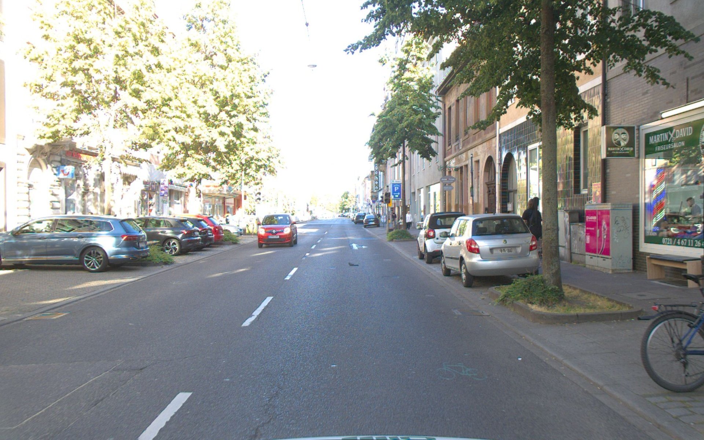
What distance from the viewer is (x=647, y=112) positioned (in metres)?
13.1

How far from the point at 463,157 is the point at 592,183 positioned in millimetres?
16880

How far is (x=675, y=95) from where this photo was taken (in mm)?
12019

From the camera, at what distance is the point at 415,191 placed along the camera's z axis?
5547cm

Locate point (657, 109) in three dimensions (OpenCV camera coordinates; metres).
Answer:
(6.44, -2.19, 12.70)

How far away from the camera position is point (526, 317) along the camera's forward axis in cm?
880

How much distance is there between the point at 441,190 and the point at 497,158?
46.0 feet

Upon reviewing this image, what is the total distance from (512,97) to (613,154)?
4.36m

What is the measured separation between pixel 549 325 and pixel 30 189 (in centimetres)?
2195

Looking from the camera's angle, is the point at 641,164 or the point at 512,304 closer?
the point at 512,304

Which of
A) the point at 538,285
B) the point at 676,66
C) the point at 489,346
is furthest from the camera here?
the point at 676,66

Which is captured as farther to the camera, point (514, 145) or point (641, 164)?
point (514, 145)

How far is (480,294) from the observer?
37.9ft

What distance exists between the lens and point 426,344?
7174 millimetres

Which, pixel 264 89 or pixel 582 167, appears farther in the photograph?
pixel 264 89

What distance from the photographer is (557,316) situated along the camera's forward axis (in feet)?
27.2

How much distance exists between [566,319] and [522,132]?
48.4ft

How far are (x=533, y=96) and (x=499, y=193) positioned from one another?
14.4 metres

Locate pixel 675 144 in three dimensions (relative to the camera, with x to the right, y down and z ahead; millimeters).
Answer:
(6448, -1394, 12002)

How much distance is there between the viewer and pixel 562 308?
9131 millimetres

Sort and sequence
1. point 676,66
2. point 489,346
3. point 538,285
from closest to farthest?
point 489,346
point 538,285
point 676,66

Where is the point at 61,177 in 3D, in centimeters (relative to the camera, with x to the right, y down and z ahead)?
(-1305, -163, 2605)

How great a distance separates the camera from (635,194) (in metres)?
13.6
